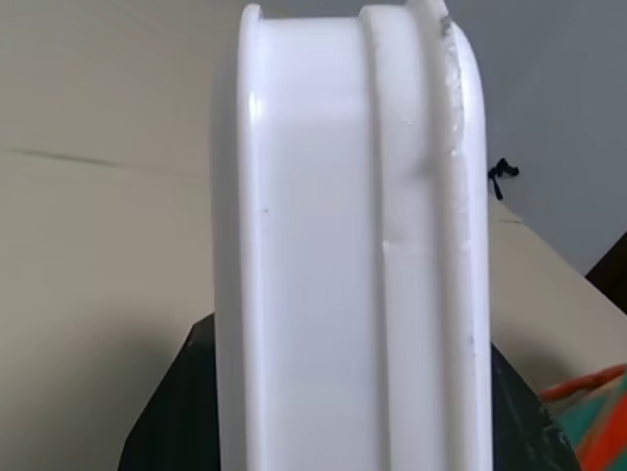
Question: How far into the scene is point (345, 255), counting from the camera, in centimetres? Tell me briefly.
Answer: Maybe 7.2 cm.

Question: Point (267, 206) closer than 3 cm to the lens? Yes or no?
Answer: no

Question: Looking at this photo, what's the depth of point (323, 46), in centimetres? Tell me briefly.
Answer: Somewhere near 7.7 cm.

